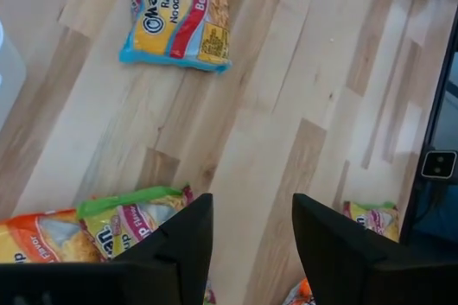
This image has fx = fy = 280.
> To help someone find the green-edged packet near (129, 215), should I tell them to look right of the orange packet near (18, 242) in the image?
yes
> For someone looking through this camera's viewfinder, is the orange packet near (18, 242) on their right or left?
left
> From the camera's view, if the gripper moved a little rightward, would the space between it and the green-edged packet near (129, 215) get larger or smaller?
larger
